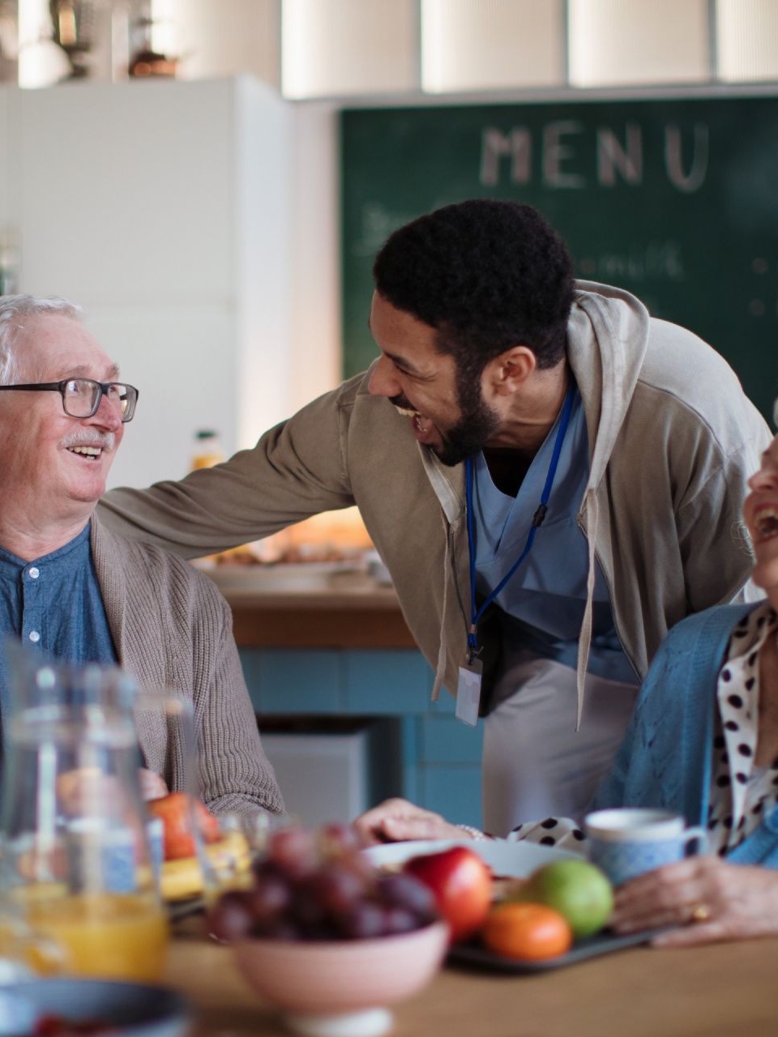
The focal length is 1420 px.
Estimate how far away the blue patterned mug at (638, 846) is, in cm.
122.2
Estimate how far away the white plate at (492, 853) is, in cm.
138.1
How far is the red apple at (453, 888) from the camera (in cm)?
112.5
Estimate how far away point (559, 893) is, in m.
1.144
